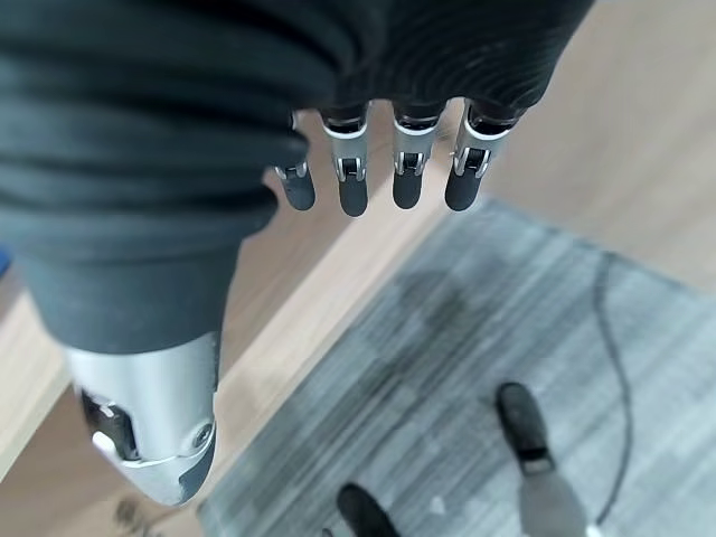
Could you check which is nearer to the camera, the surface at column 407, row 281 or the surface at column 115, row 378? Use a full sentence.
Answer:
Weighing the surface at column 407, row 281 against the surface at column 115, row 378 for camera distance, the nearer is the surface at column 115, row 378.
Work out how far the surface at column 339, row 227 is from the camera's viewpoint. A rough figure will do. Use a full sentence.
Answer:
Along the camera's viewing axis, the surface at column 339, row 227 is 624 mm out.
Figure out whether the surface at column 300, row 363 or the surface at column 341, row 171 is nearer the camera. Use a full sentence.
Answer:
From the camera's viewpoint, the closer of the surface at column 341, row 171 and the surface at column 300, row 363 is the surface at column 341, row 171.
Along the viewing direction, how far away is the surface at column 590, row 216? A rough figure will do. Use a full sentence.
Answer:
The distance from the camera to the surface at column 590, row 216 is 532 mm.
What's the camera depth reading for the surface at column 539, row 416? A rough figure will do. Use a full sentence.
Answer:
Judging by eye, the surface at column 539, row 416 is 560 mm from the camera.
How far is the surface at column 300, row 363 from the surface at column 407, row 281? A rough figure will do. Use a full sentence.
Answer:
The surface at column 407, row 281 lies at a distance from the surface at column 300, row 363 of about 244 mm.
